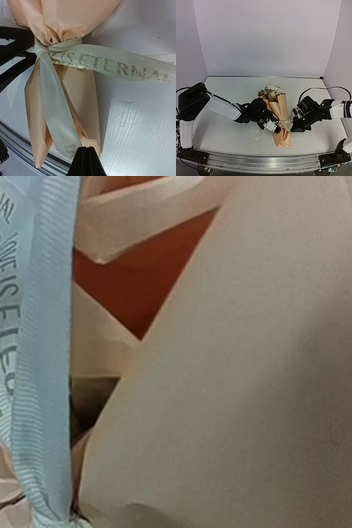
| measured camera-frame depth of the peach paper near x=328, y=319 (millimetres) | 67 |
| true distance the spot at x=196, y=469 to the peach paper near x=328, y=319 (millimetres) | 33 |
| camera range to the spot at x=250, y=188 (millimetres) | 71 |
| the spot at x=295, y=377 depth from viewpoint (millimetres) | 70 |
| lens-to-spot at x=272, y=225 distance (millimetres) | 69 |
